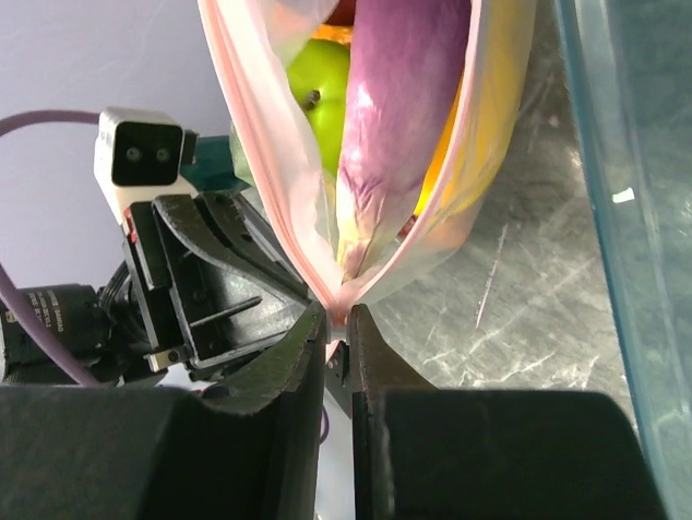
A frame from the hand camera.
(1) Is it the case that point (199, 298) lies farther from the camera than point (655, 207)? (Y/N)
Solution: Y.
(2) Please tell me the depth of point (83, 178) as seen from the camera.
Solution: 61.0 centimetres.
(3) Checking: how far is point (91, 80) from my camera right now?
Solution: 55.8 centimetres.
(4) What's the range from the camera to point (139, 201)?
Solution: 24.5 centimetres.
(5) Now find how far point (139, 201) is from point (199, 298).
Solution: 6.5 centimetres.
